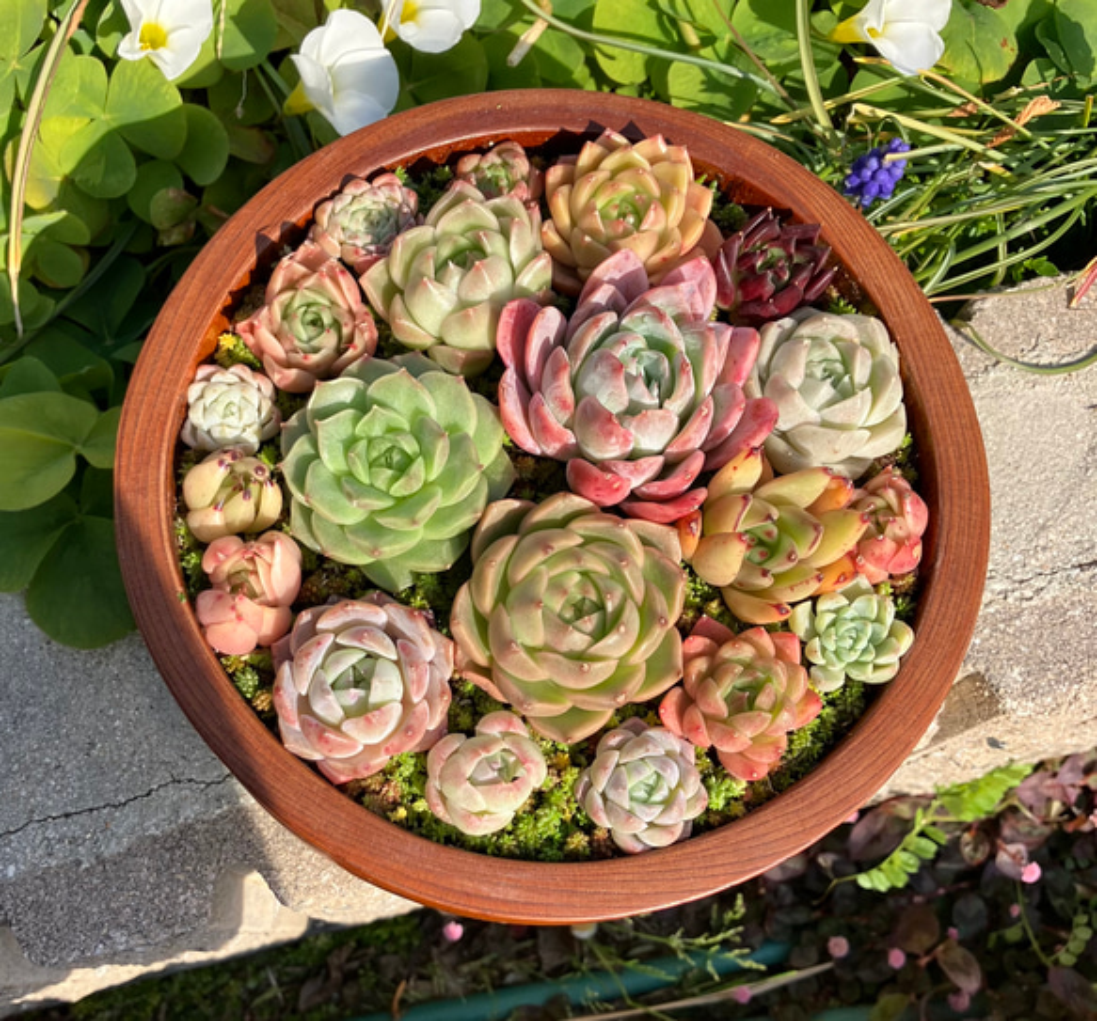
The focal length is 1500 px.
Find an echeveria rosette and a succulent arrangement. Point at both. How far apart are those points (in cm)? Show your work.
Echeveria rosette: at (633, 388), depth ≈ 40.2 cm
Succulent arrangement: at (552, 499), depth ≈ 40.9 cm
Difference across the image ≈ 3.7 cm
Depth difference = 40.9 - 40.2 = 0.7 cm
Total distance = √(difference across the image² + depth difference²) = √(3.7² + 0.7²) = 3.8 cm
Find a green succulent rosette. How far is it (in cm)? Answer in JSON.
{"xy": [569, 612], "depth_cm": 39.8}
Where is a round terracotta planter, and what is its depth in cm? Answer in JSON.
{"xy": [454, 865], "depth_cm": 41.3}
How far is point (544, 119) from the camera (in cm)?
47.1
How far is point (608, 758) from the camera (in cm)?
41.4
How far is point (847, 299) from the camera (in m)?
0.47
